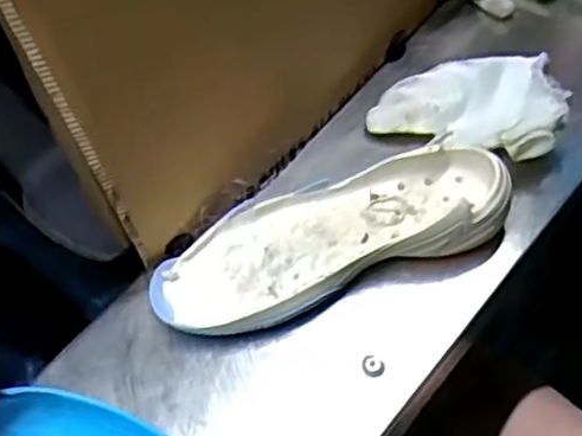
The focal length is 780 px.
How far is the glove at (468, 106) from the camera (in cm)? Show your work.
Endpoints: (366, 121), (569, 104)
True span ≈ 17.5 cm
Span in the image = √((569 − 366)² + (121 − 104)²) = 204 px
Depth = focal length × true span / span in the image = 780 × 17.5 / 204 = 66.9 cm
